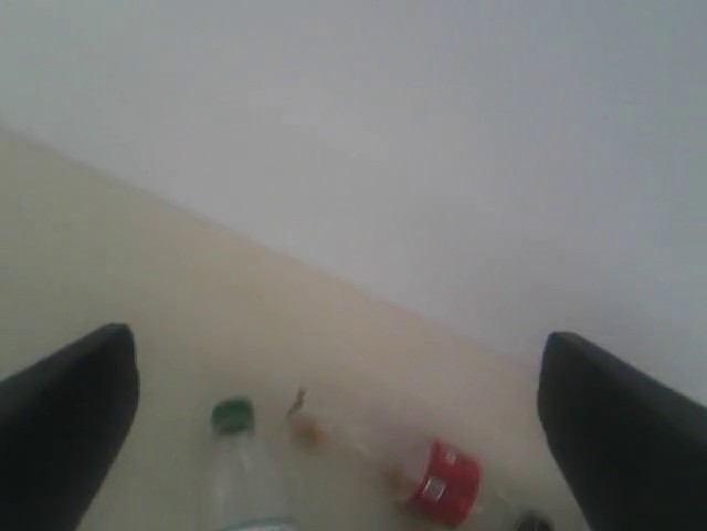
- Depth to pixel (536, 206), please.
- 51 centimeters
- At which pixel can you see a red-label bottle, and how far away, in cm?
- (440, 481), 47 centimeters
